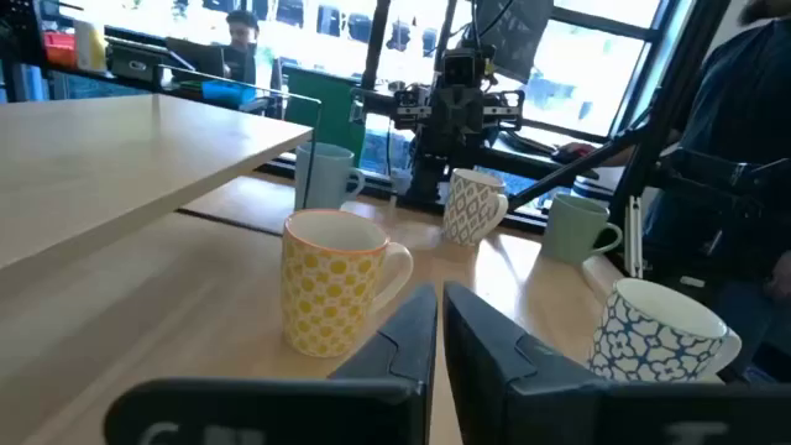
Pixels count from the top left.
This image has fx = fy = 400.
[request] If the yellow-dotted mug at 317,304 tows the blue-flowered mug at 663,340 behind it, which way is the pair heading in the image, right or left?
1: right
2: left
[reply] 2
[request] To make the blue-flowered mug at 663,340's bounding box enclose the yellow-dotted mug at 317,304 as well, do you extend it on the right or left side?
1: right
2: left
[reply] 2
